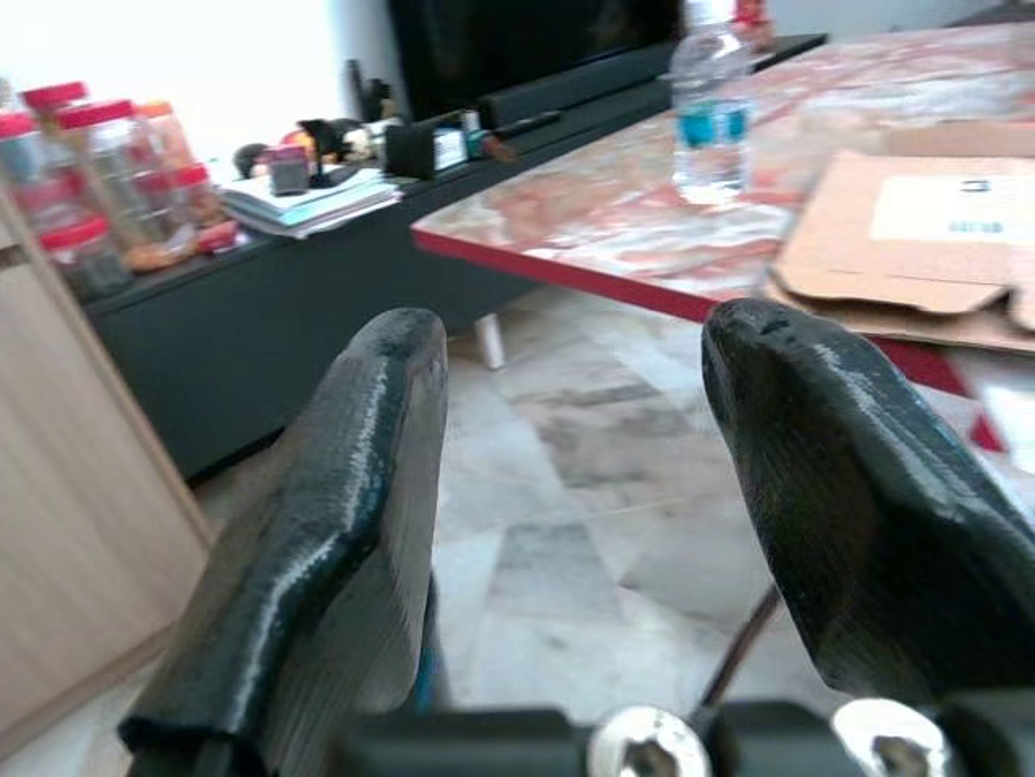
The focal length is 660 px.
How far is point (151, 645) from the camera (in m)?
1.02
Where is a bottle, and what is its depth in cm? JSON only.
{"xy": [713, 57], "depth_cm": 43.6}
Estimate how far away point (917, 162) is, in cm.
41.7
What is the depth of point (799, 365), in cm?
6.9
